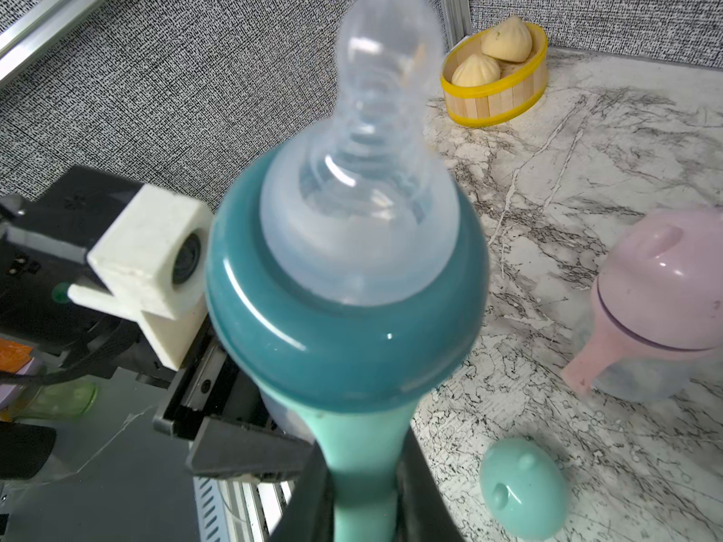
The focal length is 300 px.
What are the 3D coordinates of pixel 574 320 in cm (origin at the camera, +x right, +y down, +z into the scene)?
(22.4, 4.9, 31.8)

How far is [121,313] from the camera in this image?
0.109m

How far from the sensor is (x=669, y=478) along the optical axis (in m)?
0.239

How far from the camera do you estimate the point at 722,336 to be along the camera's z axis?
150 mm

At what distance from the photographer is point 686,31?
15.10 inches

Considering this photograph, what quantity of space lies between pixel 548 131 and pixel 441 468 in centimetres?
45.6

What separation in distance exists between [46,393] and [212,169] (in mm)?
474

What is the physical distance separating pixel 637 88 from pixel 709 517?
1.573ft

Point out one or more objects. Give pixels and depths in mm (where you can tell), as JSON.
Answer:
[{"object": "mint eared dome cap", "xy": [522, 488], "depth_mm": 239}, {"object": "pink-capped bottle", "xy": [680, 290], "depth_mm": 147}, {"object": "teal collar", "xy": [341, 342]}, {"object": "yellow basket", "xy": [490, 107], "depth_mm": 481}, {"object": "clear nipple", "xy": [379, 163]}]

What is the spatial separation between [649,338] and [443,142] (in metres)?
0.448

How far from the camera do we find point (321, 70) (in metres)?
0.629

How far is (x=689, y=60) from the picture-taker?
1.299ft

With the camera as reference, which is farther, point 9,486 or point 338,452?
point 9,486

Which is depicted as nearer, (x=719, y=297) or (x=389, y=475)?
(x=389, y=475)

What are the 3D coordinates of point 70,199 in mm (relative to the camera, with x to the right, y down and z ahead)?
(-86, -20, 90)

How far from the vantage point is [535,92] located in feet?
1.569

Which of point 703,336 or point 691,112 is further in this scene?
point 691,112

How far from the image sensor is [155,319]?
116 mm
